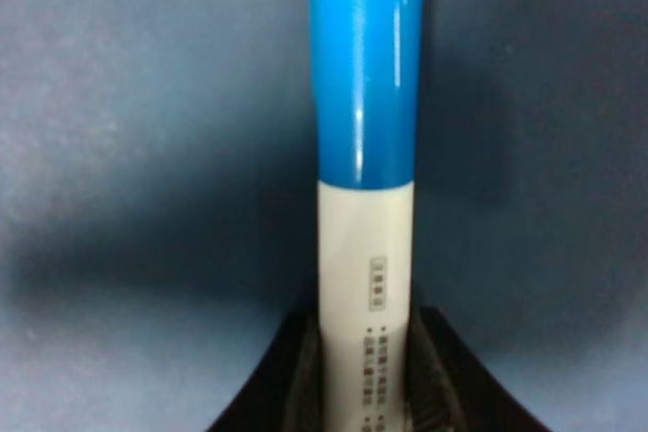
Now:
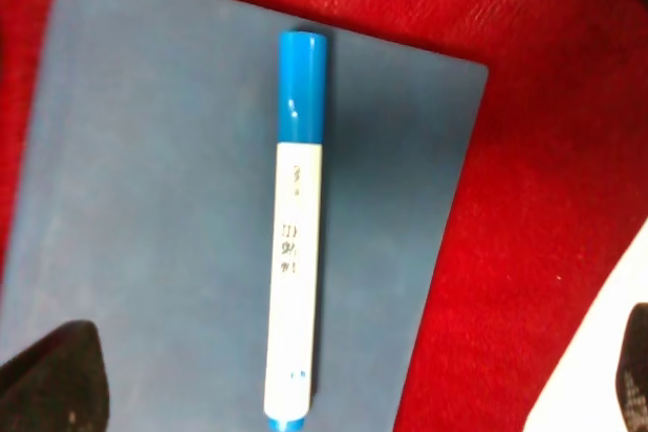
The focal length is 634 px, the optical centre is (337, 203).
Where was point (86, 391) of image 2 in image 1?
on the gripper
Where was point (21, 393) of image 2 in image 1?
on the gripper
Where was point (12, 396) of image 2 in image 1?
on the gripper
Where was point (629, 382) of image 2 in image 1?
on the gripper
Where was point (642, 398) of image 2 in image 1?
on the gripper
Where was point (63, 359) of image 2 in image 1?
on the gripper
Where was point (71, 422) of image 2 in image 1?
on the gripper
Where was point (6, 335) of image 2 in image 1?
out of view
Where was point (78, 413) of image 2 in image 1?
on the gripper
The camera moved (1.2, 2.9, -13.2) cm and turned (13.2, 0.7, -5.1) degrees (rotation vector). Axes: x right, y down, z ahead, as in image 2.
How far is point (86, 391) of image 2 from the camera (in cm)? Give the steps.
Same point in image 1: it moves with the camera, so can't triangulate
Depth: about 11.5 cm
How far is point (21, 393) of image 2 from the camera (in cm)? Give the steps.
Same point in image 1: it moves with the camera, so can't triangulate
Depth: about 9.5 cm
